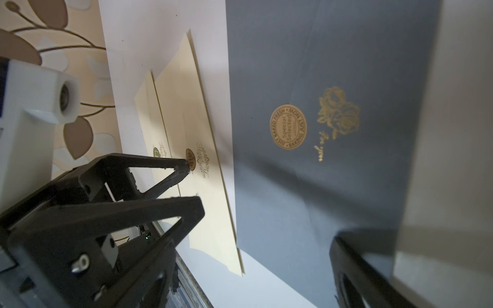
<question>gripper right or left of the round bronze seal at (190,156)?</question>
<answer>right</answer>
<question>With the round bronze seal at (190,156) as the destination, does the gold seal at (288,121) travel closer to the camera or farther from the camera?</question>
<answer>farther</answer>
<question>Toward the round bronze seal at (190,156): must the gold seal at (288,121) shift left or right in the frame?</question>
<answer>left</answer>
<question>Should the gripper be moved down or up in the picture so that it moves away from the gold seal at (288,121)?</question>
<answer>down</answer>
